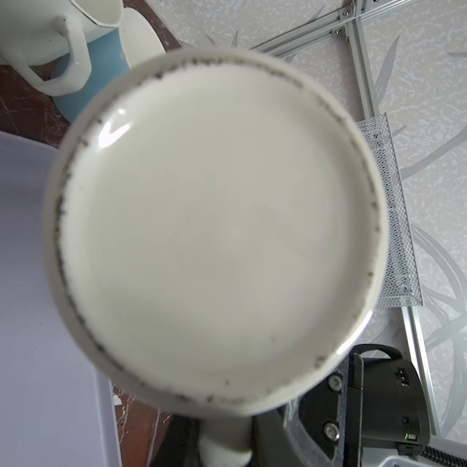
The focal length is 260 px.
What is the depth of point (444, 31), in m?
0.563
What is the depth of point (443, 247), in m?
0.564
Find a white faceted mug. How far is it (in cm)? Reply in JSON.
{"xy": [182, 172], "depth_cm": 5.7}
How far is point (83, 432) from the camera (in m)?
0.236
